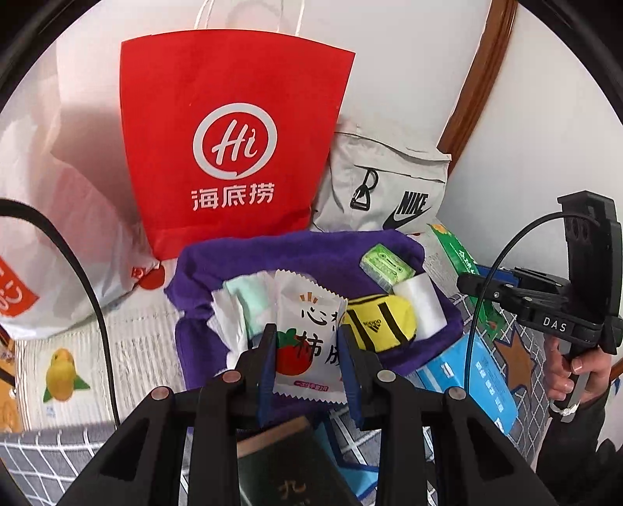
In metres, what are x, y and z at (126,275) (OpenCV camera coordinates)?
(-0.214, 0.006, 0.225)

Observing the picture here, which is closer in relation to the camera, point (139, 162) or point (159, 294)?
point (139, 162)

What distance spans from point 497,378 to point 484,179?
0.555 m

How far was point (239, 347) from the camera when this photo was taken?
0.209 m

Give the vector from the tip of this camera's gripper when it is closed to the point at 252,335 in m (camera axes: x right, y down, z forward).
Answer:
(-0.054, 0.031, 0.099)

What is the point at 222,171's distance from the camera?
0.727ft

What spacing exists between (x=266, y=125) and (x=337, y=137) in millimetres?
136

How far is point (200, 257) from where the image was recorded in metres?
0.263

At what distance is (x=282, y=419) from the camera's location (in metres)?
0.158

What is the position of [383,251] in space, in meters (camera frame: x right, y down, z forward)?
(0.116, -0.029, 0.351)

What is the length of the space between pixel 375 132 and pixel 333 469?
1.315ft

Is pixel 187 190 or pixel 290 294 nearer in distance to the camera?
pixel 290 294

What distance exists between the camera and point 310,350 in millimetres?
112

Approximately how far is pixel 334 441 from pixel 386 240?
29.8 cm

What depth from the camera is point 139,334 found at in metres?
0.210

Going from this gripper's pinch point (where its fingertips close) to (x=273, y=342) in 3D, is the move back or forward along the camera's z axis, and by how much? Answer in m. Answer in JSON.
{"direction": "back", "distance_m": 0.027}

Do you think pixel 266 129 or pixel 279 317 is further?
pixel 266 129

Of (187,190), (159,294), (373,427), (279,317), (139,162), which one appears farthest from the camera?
(159,294)

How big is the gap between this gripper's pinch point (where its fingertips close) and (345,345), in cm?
3.2

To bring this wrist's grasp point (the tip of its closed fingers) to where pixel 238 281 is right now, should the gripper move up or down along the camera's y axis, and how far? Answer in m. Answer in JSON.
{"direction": "up", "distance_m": 0.023}

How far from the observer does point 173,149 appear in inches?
7.02

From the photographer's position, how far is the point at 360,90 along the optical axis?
34.4cm

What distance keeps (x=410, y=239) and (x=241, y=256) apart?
0.276m

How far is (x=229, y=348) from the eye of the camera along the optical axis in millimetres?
207

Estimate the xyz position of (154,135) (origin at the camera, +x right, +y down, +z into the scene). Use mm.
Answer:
(-139, -123, 158)

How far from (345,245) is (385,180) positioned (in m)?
0.120

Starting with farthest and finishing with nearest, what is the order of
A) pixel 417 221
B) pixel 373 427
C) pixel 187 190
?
pixel 417 221, pixel 187 190, pixel 373 427
